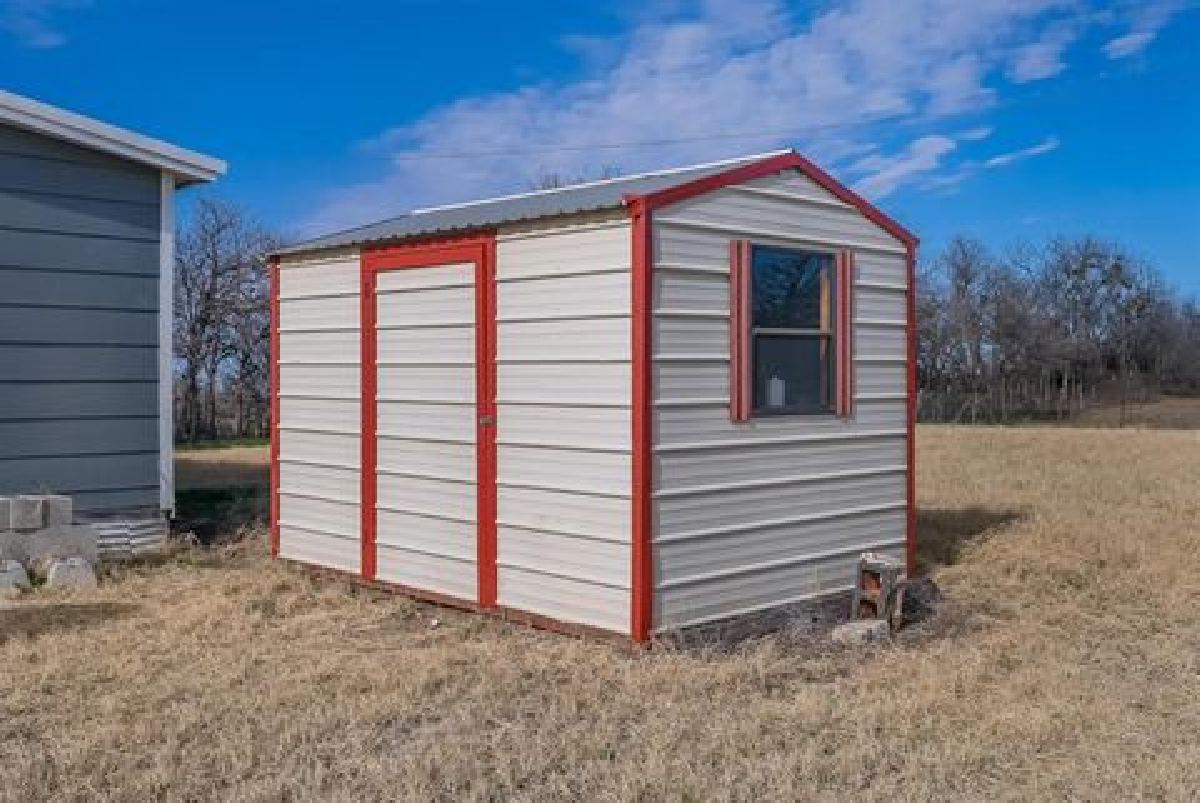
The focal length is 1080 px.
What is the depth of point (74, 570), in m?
6.64
